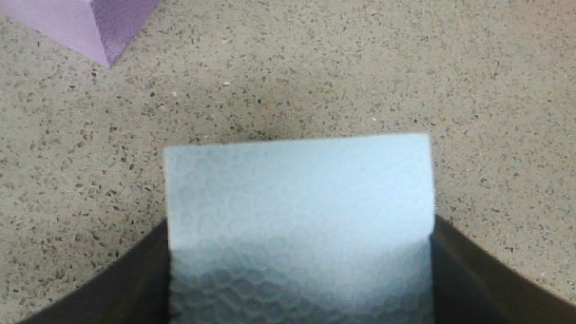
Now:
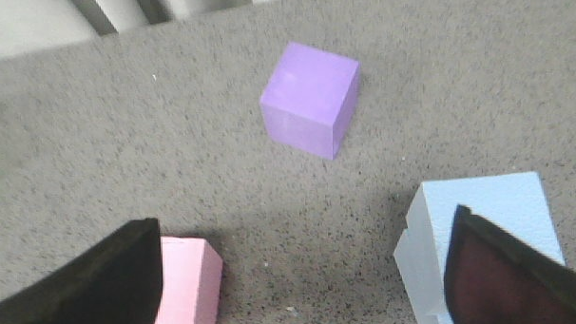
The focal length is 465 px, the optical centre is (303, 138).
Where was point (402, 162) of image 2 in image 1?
[223, 89]
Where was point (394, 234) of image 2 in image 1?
hidden
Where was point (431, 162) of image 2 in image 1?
[265, 94]
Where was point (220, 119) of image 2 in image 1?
out of view
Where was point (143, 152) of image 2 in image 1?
out of view
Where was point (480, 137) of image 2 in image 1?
[339, 70]
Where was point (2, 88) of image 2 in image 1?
out of view
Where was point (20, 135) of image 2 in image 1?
out of view
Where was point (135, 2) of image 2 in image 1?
out of view
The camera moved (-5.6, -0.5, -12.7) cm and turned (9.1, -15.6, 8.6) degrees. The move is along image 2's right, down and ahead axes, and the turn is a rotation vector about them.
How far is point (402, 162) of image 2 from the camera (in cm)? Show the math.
In image 1: (223, 89)
Lens distortion: small
With the camera's turn undone = (223, 89) rotated by (-9.1, 15.6, -8.6) degrees = (350, 166)
Shift in x = 350 - 402 = -52 px
Pixels from centre = 350 - 303 = 47 px
Depth = (focal length · move right - pixels from centre · move ahead) / shift = (465 · (-5.6) - 47 · (-12.7)) / (-52) = (-2604 - (-596.9)) / (-52) = -2007.1 / (-52) = 38.6 cm
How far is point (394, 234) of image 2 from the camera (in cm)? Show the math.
In image 1: hidden, so can't triangulate
Depth ≈ 35.3 cm
